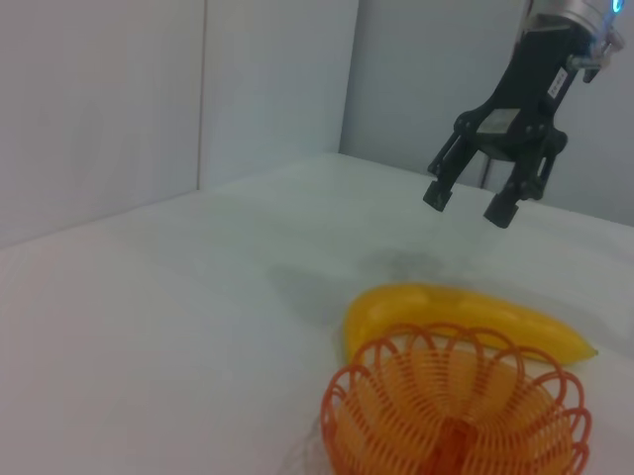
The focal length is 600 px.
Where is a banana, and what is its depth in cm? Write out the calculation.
Location: (455, 311)
Edges: (343, 322), (569, 325)
Apparent span = √((569 - 343)² + (325 - 322)²) = 226 px
Physical span ≈ 18.4 cm
Distance from the camera = focal length × physical span / apparent span = 600 × 18.4 / 226 = 48.8 cm
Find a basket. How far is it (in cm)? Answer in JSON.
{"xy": [455, 410], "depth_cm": 35.9}
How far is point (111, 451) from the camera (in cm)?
33.7
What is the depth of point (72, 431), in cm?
34.9
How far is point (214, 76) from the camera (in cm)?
72.0
